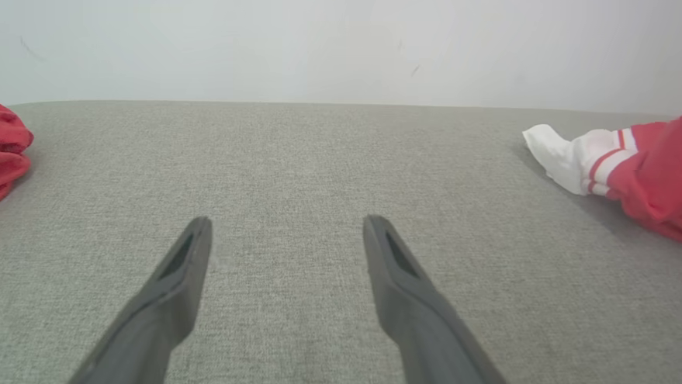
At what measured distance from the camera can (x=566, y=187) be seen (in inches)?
12.57

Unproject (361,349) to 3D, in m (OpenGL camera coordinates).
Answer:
(0.010, -0.077, -0.180)

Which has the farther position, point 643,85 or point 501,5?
point 643,85

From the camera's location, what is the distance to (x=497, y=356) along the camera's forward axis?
0.625 ft

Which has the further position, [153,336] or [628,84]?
[628,84]

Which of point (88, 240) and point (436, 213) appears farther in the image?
point (436, 213)

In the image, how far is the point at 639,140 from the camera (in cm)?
28.3

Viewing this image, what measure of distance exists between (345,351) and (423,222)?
0.112 m

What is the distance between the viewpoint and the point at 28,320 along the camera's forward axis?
0.531 ft

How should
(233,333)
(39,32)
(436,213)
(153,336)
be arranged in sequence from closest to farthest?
(153,336) < (233,333) < (436,213) < (39,32)

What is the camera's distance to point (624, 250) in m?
0.267

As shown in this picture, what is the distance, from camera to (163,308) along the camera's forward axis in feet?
0.231

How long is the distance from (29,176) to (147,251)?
0.143 meters

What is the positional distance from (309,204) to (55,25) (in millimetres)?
523

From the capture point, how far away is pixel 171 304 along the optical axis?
7.2 centimetres

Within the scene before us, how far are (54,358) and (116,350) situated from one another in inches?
5.57

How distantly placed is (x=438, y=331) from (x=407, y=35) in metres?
0.601

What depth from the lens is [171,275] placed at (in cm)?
7.7

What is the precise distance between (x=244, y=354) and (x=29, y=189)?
8.37 inches

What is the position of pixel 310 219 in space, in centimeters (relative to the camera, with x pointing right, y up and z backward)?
(-2.0, -1.9, -24.7)

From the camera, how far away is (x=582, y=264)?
0.250 meters

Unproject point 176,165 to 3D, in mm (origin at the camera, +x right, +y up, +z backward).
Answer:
(-130, 21, -284)

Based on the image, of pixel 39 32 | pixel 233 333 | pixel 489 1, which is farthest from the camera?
pixel 489 1
